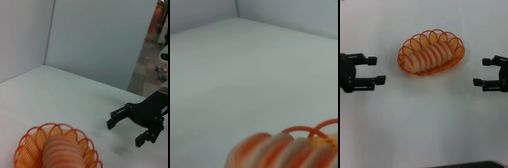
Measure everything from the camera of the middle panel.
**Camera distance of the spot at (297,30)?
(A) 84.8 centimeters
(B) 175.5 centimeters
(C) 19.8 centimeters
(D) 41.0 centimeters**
(A)

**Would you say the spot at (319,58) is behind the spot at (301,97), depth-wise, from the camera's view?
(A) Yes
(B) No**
(A)

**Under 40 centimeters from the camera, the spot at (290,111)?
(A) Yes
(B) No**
(B)

